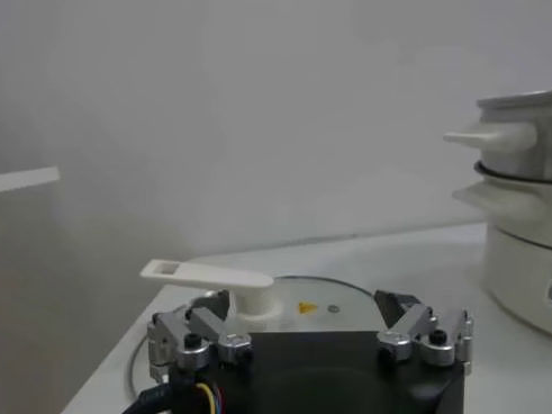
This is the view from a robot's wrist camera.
- Report the depth value at the lid at (332, 296). Give it in centimetres.
- 46.7 centimetres
- Of pixel (383, 269) and pixel (234, 143), which has the smaller depth?
- Pixel (383, 269)
- Between pixel (154, 276) and pixel (318, 62), which is further from where the shot was taken?
- Pixel (318, 62)
- Measure the lid at (332, 296) to pixel (154, 276), straight line. Give it in centimetres.
- 22.0 centimetres
- From where this photo was taken, how far away is pixel (59, 380)? Give it in centimetres.
- 82.2 centimetres
